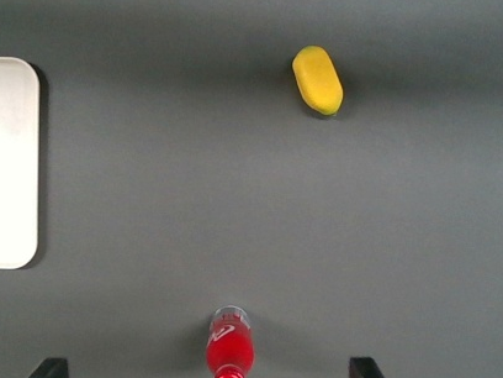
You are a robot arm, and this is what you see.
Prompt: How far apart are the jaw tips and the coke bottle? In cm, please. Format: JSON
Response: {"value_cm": 34}

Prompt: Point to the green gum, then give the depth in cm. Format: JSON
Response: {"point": null, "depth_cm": null}

